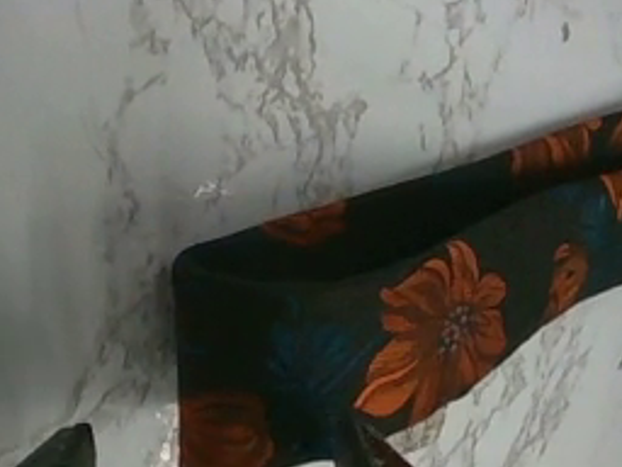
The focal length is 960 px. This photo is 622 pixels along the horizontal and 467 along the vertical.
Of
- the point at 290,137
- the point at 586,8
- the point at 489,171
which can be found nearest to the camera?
the point at 290,137

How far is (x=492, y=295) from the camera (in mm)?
179

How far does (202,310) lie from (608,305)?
14.7 centimetres

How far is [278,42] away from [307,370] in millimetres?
60

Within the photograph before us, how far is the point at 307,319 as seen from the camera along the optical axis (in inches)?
5.63

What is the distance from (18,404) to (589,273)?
133mm

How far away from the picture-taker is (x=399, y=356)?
16.0 cm

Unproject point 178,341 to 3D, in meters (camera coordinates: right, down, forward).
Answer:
(-0.021, 0.017, 0.152)

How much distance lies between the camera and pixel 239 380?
0.474ft

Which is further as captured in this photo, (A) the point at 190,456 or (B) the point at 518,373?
(B) the point at 518,373

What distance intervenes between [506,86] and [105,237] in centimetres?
10.1

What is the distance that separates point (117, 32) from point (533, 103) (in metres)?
0.107

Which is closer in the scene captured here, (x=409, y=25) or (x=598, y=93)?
(x=409, y=25)

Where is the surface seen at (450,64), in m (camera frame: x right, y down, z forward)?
(0.028, -0.034, 0.202)

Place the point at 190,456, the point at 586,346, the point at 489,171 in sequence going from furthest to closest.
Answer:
the point at 586,346, the point at 489,171, the point at 190,456

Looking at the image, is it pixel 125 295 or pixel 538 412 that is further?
pixel 538 412

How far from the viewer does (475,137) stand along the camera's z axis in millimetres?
210

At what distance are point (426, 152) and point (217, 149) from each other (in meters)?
0.053

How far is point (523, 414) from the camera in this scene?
241mm

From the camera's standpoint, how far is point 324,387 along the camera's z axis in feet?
0.487

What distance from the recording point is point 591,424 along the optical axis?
26.3cm

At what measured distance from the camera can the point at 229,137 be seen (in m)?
0.168

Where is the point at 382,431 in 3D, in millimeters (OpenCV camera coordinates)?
(12, 34, 161)
